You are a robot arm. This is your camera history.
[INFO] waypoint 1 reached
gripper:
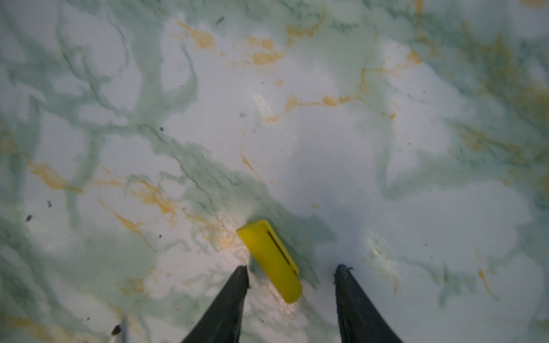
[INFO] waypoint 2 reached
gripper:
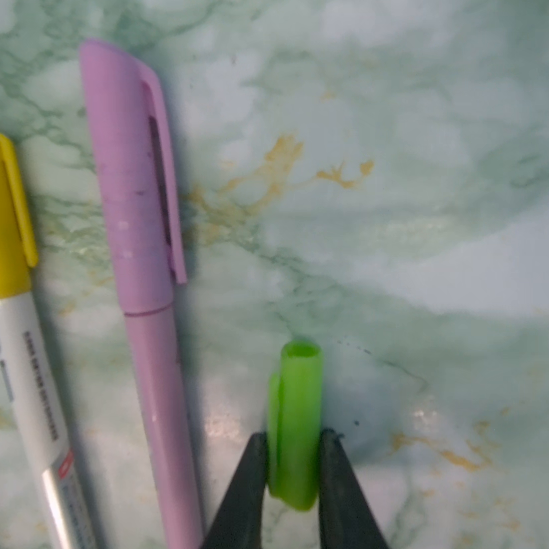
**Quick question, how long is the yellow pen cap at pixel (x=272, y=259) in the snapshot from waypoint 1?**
Approximately 41 millimetres

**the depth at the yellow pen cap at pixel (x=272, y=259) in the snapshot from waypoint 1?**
Approximately 91 millimetres

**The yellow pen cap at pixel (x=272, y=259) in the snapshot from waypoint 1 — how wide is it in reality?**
Approximately 14 millimetres

